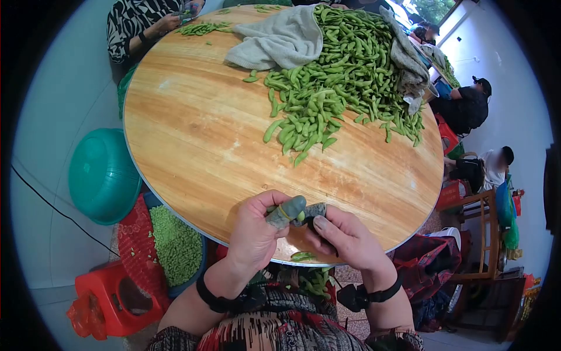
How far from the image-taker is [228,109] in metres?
0.33

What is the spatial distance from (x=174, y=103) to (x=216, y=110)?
0.338 ft

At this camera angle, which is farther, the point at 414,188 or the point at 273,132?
the point at 414,188

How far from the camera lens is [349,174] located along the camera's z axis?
0.34 m

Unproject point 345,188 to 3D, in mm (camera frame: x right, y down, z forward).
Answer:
(119, -1, 335)

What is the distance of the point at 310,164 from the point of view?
32.9cm

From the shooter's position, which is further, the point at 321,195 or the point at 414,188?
the point at 414,188

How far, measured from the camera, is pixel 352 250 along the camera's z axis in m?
0.19

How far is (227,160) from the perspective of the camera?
30.0cm

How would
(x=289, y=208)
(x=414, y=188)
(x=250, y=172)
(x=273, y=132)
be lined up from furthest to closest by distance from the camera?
(x=414, y=188) → (x=273, y=132) → (x=250, y=172) → (x=289, y=208)

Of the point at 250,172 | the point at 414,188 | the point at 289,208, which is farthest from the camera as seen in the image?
the point at 414,188

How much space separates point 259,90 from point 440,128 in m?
1.78

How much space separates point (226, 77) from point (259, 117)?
150 millimetres

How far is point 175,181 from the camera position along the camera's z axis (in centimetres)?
26.9

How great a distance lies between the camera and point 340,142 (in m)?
0.36

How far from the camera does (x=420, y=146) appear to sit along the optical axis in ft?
1.44

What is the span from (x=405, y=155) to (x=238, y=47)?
519 mm

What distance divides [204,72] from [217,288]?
45.4 cm

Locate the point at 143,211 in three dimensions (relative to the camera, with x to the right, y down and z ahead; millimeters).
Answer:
(-583, 94, 567)

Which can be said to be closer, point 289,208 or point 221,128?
point 289,208

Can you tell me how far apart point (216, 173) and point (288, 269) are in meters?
0.38

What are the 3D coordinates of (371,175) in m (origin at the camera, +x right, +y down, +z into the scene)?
(0.191, -0.030, 0.359)

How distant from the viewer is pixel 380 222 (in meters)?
0.33
